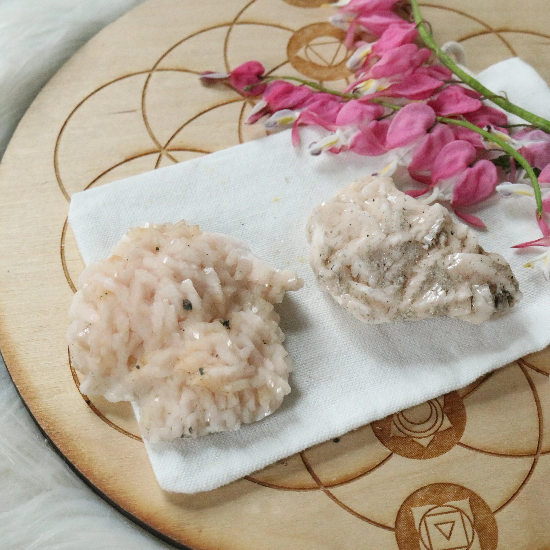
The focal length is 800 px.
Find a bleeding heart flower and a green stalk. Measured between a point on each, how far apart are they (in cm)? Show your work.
Bleeding heart flower: pixel (382, 45), depth ≈ 30.6 cm
Green stalk: pixel (445, 121), depth ≈ 28.6 cm
Difference in the image plane ≈ 3.8 cm
Depth difference = 30.6 − 28.6 = 2.0 cm
Total distance = √(difference in the image plane² + depth difference²) = √(3.8² + 2.0²) = 4.3 cm
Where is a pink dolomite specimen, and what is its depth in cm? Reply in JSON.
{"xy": [182, 331], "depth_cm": 25.2}
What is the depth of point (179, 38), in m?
0.323
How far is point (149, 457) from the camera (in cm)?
25.1
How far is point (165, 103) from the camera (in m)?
0.308
